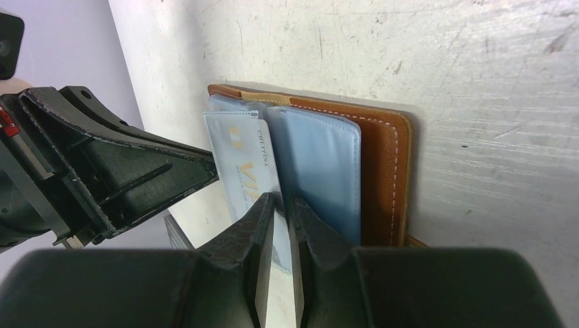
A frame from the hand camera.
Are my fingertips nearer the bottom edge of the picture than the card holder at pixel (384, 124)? Yes.
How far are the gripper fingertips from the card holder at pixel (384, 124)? Something like 73 mm.
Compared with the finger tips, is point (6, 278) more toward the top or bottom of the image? Point (6, 278) is closer to the bottom edge than the finger tips.
